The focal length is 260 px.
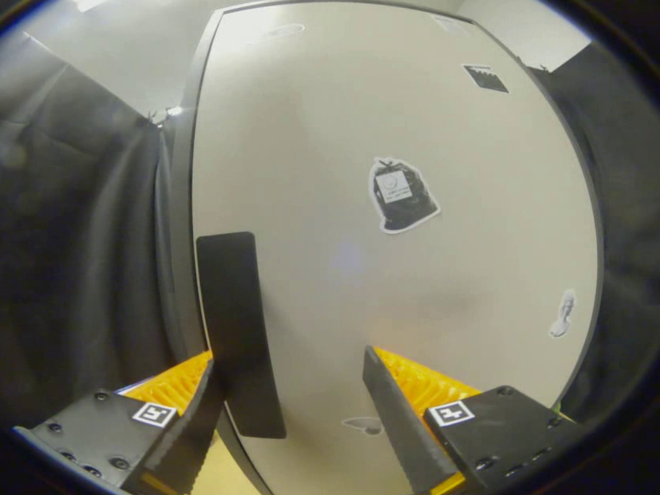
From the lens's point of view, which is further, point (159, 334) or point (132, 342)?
point (159, 334)

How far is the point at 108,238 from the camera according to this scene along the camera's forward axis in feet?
1.756

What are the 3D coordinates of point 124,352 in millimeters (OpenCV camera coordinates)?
(-558, 339, 499)

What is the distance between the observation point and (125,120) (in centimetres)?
59.6

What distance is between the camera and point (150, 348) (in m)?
0.578

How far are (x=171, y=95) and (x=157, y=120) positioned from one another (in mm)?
161

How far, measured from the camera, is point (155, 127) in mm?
767

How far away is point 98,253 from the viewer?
0.497 metres

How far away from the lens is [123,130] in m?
0.591

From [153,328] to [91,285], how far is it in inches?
9.59

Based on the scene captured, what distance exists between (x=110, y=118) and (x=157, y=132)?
271 millimetres

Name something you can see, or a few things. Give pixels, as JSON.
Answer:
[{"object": "black handle", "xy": [239, 332]}, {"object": "pale flat cabinet door", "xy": [398, 188]}, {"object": "dark cloth walls", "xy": [40, 267]}]

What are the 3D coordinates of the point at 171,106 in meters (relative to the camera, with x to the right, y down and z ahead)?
(-0.658, -0.695, 0.806)

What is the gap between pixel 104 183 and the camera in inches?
20.81

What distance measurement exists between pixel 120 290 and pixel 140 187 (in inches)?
15.22

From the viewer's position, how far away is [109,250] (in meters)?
0.533
